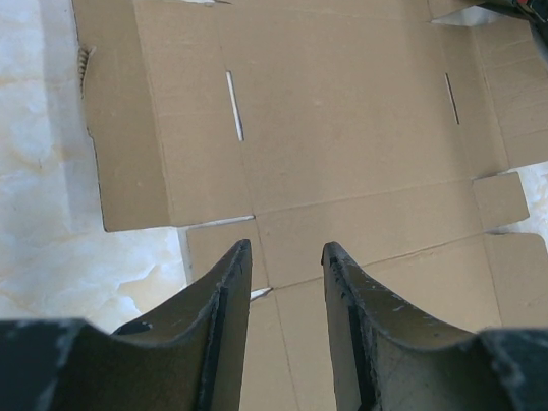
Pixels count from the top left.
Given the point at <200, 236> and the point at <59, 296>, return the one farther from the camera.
the point at <200, 236>

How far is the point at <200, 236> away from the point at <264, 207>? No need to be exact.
6 cm

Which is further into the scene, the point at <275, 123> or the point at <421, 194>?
the point at <421, 194>

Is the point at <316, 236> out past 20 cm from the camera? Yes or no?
yes

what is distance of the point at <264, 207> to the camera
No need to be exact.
32 cm

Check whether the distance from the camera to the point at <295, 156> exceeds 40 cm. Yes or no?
no

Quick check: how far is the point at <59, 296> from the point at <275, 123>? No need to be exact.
20 cm

